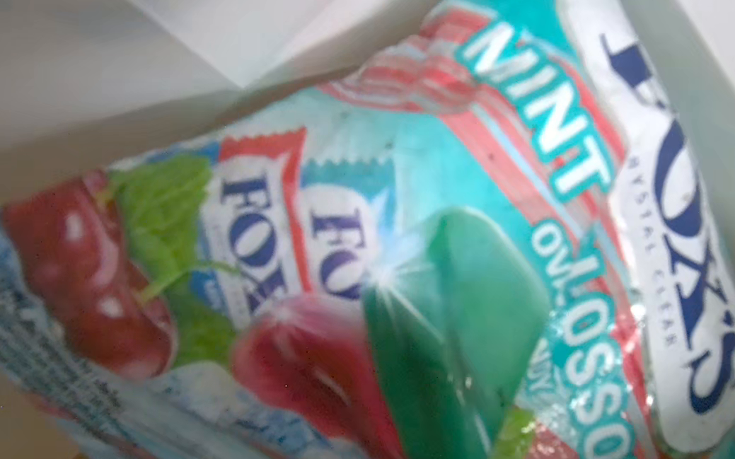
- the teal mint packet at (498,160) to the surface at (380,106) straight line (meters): 0.020
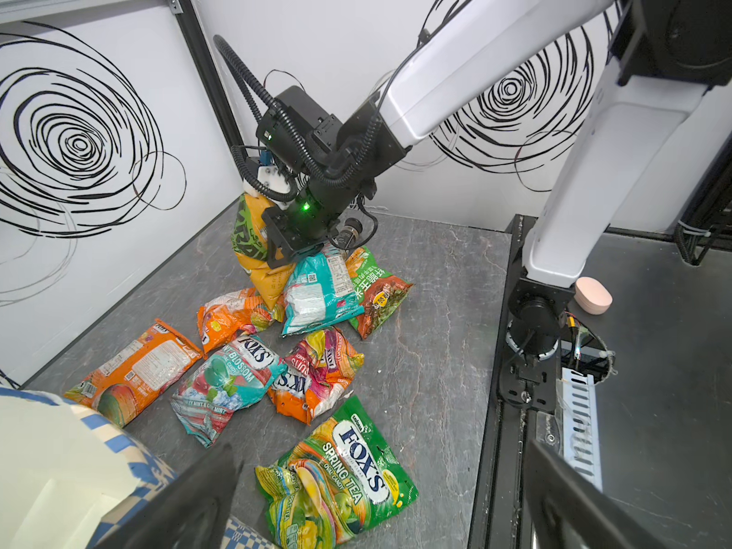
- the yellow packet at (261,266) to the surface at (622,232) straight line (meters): 0.675
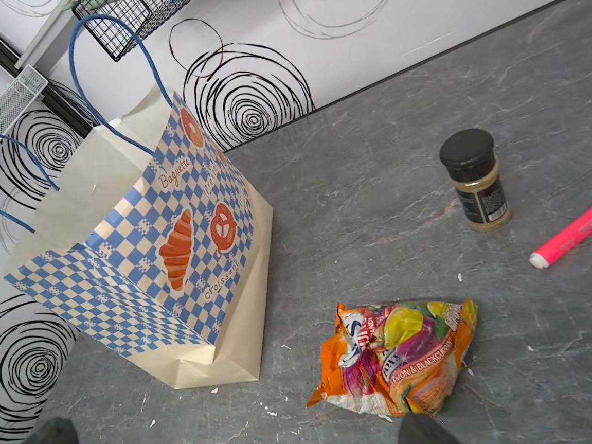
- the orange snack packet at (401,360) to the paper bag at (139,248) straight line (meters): 0.242
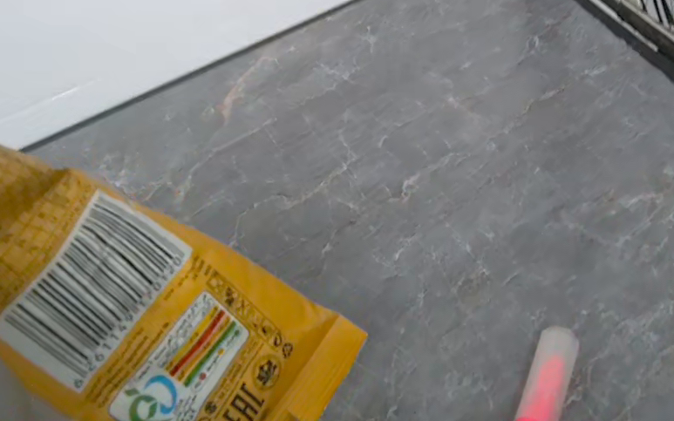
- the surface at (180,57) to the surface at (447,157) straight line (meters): 0.254
